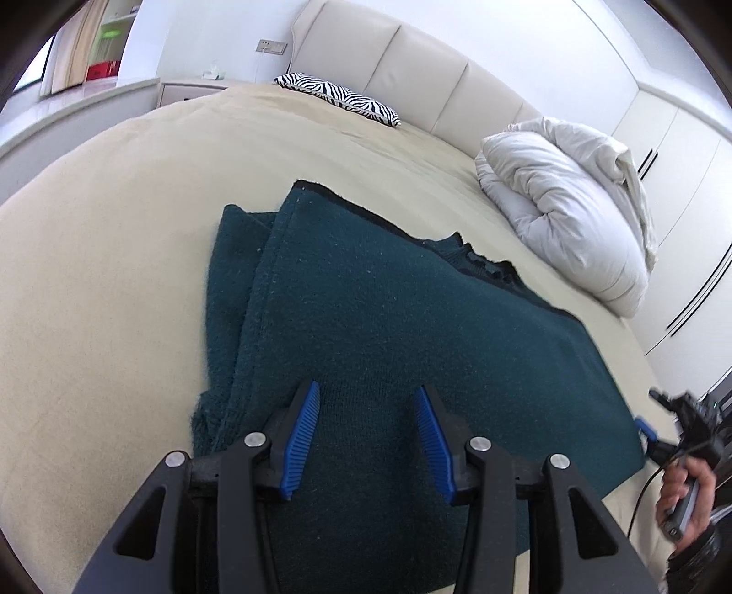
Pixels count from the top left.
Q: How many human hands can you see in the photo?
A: One hand
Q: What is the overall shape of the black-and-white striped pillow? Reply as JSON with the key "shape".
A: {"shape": "long and narrow"}
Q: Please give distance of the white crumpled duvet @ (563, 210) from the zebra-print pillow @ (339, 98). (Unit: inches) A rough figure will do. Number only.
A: 38
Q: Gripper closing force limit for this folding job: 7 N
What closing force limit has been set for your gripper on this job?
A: 7 N
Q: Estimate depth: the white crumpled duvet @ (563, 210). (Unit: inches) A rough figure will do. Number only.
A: 18
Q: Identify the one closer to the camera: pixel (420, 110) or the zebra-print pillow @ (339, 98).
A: zebra-print pillow @ (339, 98)
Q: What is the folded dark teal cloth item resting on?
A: The dark teal cloth item is resting on the cream-colored bed.
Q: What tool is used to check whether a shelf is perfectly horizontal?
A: A spirit level
